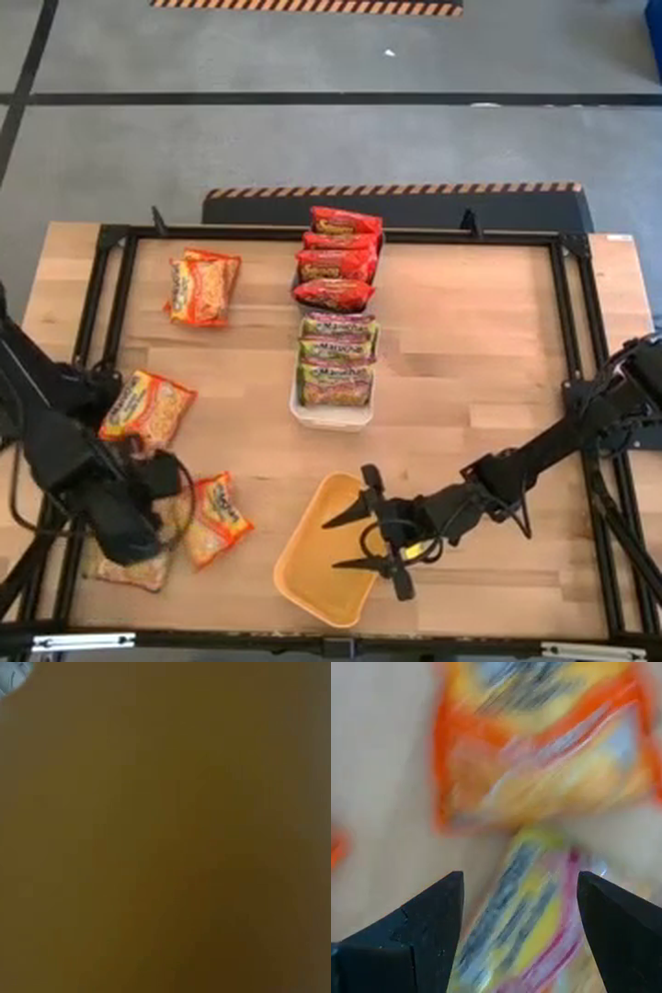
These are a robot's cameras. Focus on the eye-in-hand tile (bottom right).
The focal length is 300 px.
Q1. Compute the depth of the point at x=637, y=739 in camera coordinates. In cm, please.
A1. Roughly 16.6 cm.

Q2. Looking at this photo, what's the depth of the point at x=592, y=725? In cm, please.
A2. It's about 15.5 cm away.

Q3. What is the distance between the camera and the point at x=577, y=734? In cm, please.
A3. 15.3 cm, roughly.

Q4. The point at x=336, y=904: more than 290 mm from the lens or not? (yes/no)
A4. no

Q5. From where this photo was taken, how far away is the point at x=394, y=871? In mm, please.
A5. It's roughly 199 mm from the lens.

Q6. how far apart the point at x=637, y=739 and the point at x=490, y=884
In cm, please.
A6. Best guess: 12.9 cm.

